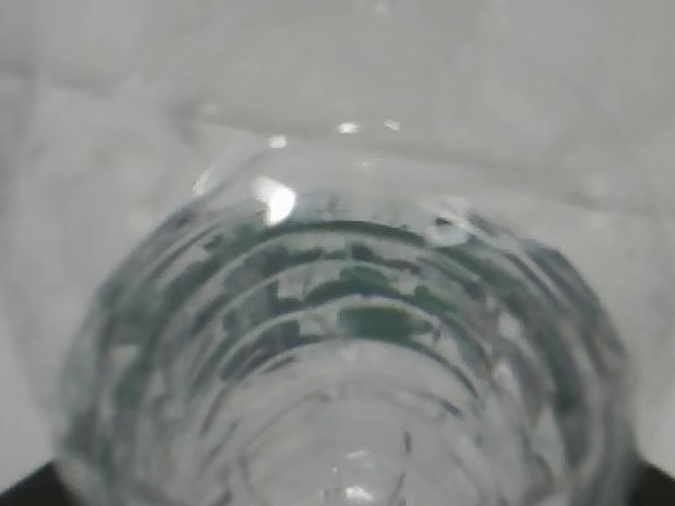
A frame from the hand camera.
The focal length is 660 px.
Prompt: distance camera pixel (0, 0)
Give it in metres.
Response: about 0.438 metres

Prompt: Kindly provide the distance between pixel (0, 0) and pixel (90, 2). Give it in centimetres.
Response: about 7.1 centimetres

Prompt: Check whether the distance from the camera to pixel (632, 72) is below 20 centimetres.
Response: no

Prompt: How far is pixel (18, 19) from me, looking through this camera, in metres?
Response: about 0.436 metres

